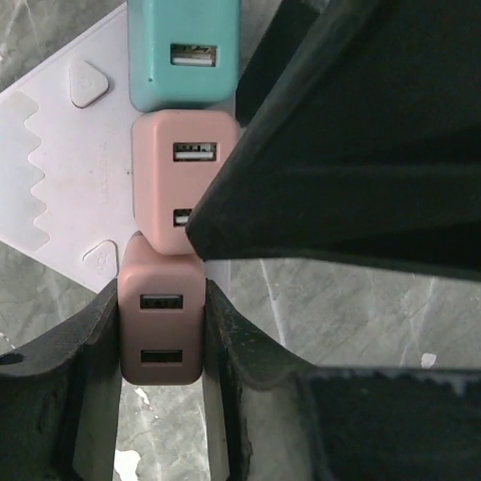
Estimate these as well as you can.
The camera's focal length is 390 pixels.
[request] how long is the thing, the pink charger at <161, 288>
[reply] Approximately 40 mm.
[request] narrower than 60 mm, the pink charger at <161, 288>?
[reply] Yes.
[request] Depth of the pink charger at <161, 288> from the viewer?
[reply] Estimated at 112 mm.
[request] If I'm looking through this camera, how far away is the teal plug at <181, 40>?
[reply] I'd say 99 mm.
